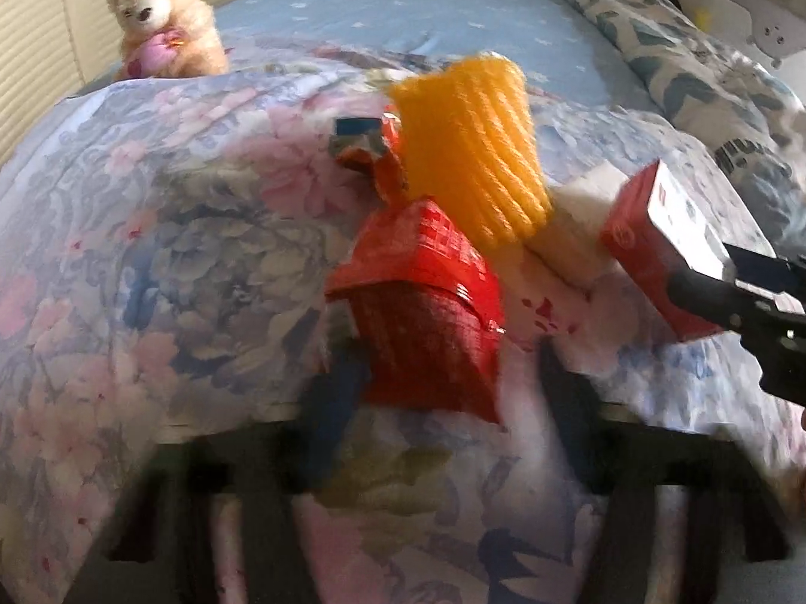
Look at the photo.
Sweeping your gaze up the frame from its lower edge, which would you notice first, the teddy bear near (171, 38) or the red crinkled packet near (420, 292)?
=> The red crinkled packet
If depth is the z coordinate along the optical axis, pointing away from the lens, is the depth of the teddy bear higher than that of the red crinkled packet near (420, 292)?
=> Yes
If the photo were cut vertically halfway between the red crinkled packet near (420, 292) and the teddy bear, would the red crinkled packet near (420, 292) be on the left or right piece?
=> Right
